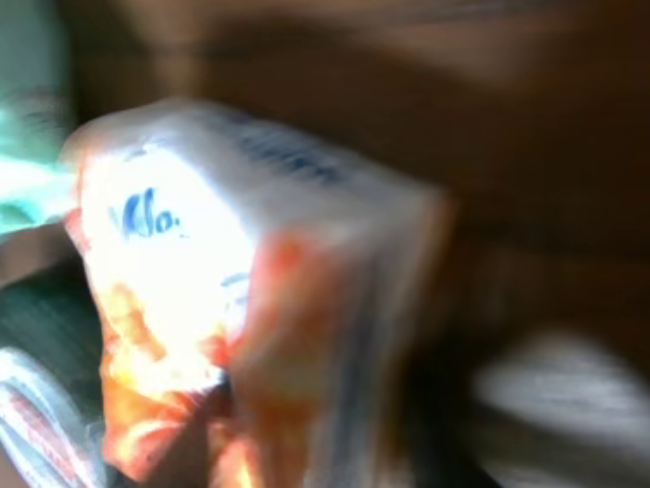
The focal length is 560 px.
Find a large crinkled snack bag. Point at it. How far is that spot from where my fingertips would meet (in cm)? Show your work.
Where the fingertips would meet: pixel (297, 427), depth ≈ 9.5 cm
Large crinkled snack bag: pixel (259, 240), depth ≈ 6.9 cm
Forward = object depth - fingertip depth = 6.9 - 9.5 = -2.6 cm
Right of the fingertips ≈ -0.5 cm
Down from the fingertips ≈ -3.3 cm
Straight-line distance = √(forward² + right² + down²) = √((-2.6)² + (-0.5)² + (-3.3)²) = 4.2 cm
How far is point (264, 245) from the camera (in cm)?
6.8
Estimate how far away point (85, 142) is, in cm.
8.7
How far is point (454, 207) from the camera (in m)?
0.075
